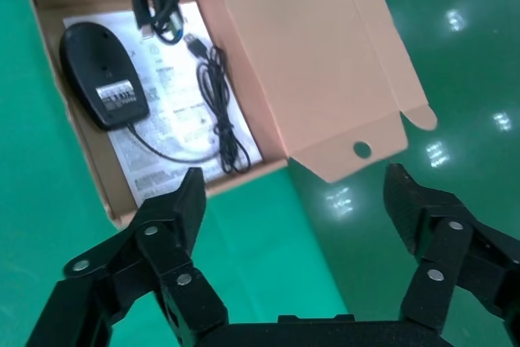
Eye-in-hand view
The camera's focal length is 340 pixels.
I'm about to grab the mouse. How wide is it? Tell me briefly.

roughly 6.2 cm

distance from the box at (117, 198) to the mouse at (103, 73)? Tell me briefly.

Estimated: 12.2 cm.

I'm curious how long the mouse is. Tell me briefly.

10.6 cm, roughly.

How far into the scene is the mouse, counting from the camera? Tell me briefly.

Close to 32.6 cm.

